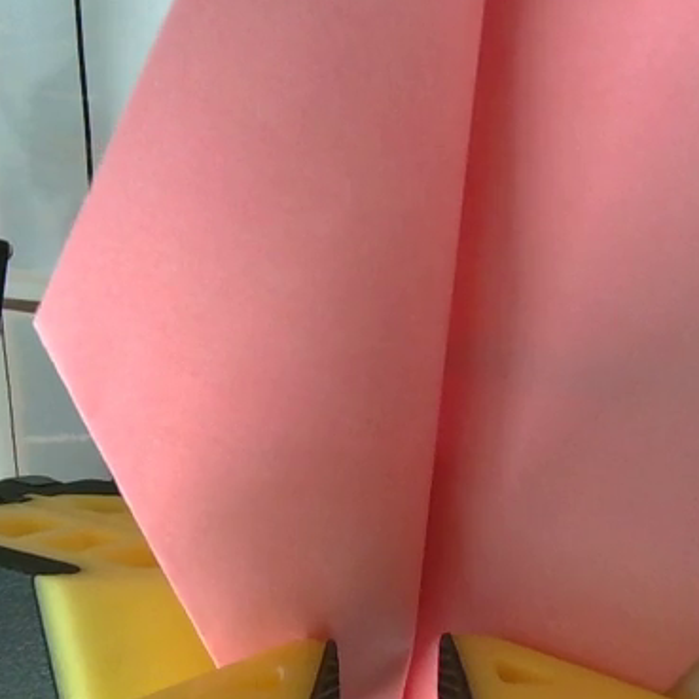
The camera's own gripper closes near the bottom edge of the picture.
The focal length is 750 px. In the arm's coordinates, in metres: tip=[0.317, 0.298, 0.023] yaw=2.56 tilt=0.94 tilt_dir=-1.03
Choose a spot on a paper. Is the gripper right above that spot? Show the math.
Paper: at (646, 197)
Going straight down, the gripper lands at: (447, 653)
Error right in the image ≈ 0.028 m
Error up in the image ≈ 0.056 m
Image right, in the arm's axes = (cos(yaw), sin(yaw)) = (cos(2.56), sin(2.56)) = (-0.836, 0.549)
Image up, in the arm's axes = (-sin(yaw), cos(yaw)) = (-0.549, -0.836)
Move = error right × image right + error up × image up = 0.028 × (-0.836, 0.549) + 0.056 × (-0.549, -0.836) = (-0.054, -0.031) m
Target = tip + move = (0.317, 0.298) + (-0.054, -0.031) = (0.263, 0.267) m
Distance to move = √((-0.054)² + (-0.031)²) = 0.062 m
Lined up (within 0.02 m)? 0.062 ≥ 0.02, so no
